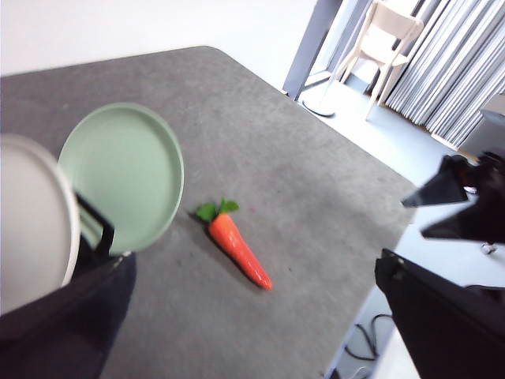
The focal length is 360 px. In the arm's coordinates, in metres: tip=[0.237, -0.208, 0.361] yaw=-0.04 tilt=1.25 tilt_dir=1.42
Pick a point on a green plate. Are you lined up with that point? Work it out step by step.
Green plate: pixel (123, 177)
Going straight down, the gripper lands: below the image
Error right in the image ≈ -0.122 m
Error up in the image ≈ 0.326 m
Image right, in the arm's axes = (cos(yaw), sin(yaw)) = (cos(-0.04), sin(-0.04)) = (0.999, -0.040)
Image up, in the arm's axes = (-sin(yaw), cos(yaw)) = (0.040, 0.999)
Move = error right × image right + error up × image up = -0.122 × (0.999, -0.040) + 0.326 × (0.040, 0.999) = (-0.109, 0.331) m
New position = tip + move = (0.237, -0.208) + (-0.109, 0.331) = (0.128, 0.123) m
Length of the move = √((-0.109)² + 0.331²) = 0.348 m
Lined up (within 0.02 m)? 0.348 ≥ 0.02, so no
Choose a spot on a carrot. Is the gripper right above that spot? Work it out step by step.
Carrot: pixel (239, 250)
Going straight down, the gripper lands: below the image
Error right in the image ≈ 0.067 m
Error up in the image ≈ 0.277 m
Image right, in the arm's axes = (cos(yaw), sin(yaw)) = (cos(-0.04), sin(-0.04)) = (0.999, -0.040)
Image up, in the arm's axes = (-sin(yaw), cos(yaw)) = (0.040, 0.999)
Move = error right × image right + error up × image up = 0.067 × (0.999, -0.040) + 0.277 × (0.040, 0.999) = (0.078, 0.274) m
New position = tip + move = (0.237, -0.208) + (0.078, 0.274) = (0.315, 0.066) m
Length of the move = √(0.078² + 0.274²) = 0.285 m
Lined up (within 0.02 m)? 0.285 ≥ 0.02, so no
